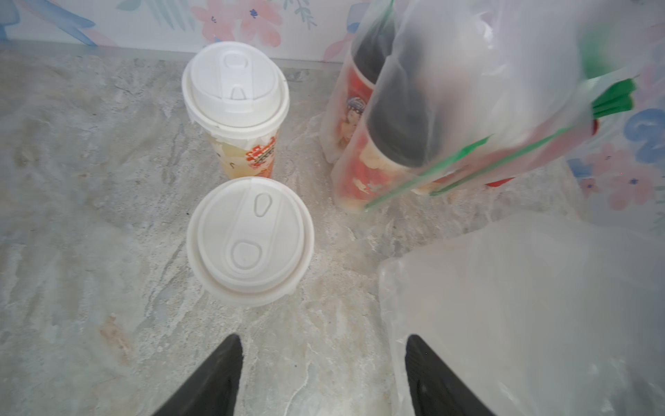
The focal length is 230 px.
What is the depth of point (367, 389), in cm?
30.9
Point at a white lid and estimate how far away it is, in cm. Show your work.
Location: (250, 231)
Edge pixels: (187, 241), (313, 241)
Span in the image = 313 - 187 = 126 px
Actual span ≈ 8.6 cm
Distance = focal length · actual span / span in the image = 230 · 8.6 / 126 = 15.7 cm
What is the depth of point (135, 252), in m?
0.294
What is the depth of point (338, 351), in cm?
31.5
